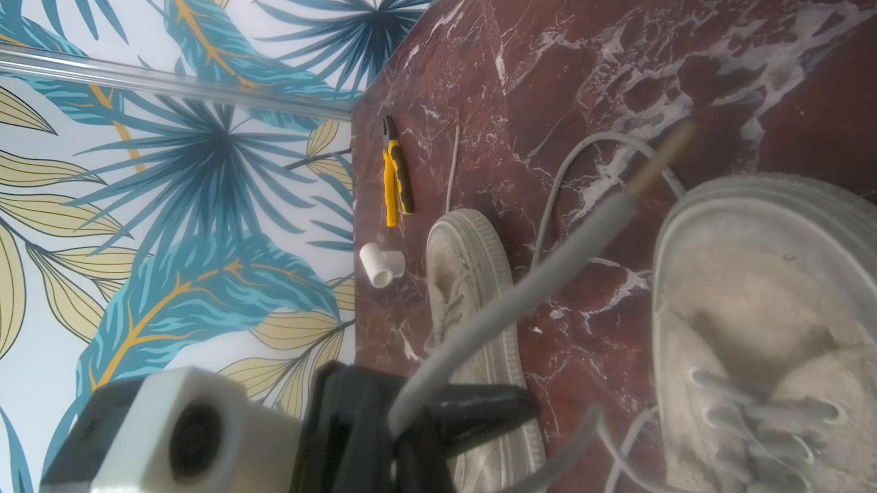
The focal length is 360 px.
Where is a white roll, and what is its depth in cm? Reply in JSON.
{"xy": [382, 261], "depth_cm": 52.8}
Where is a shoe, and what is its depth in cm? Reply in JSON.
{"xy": [467, 259], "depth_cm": 34.4}
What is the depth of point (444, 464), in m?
0.067
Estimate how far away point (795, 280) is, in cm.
14.7
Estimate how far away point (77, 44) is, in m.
0.618
